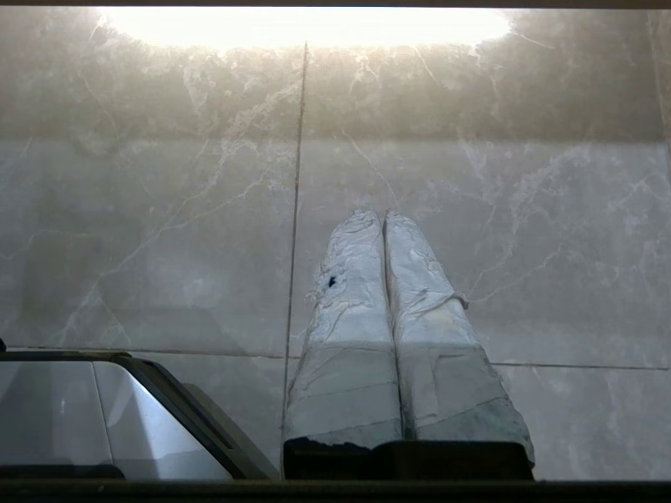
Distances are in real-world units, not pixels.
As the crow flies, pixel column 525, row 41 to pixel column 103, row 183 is 27.6 in.
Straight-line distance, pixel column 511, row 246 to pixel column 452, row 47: 13.2 in.
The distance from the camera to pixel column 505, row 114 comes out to 27.5 in.
